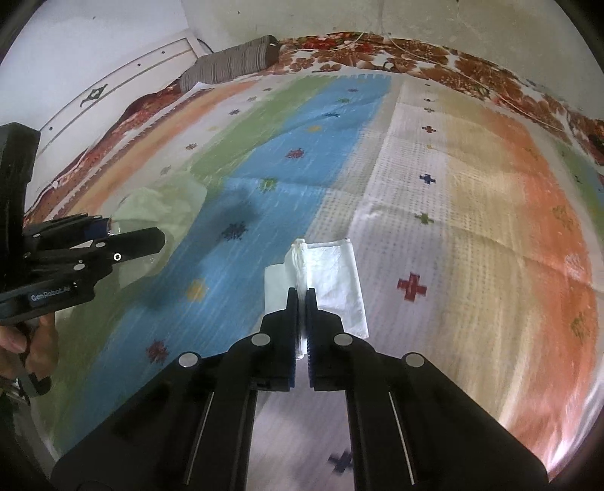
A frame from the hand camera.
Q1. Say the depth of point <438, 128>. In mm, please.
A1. I'd say 243 mm.

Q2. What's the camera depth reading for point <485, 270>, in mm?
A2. I'd say 127 mm.

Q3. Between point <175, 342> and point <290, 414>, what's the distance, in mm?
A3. Roughly 93 mm in a straight line.

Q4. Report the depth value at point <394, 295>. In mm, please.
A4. About 133 mm.

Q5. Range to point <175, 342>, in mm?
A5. Somewhere near 135 mm.

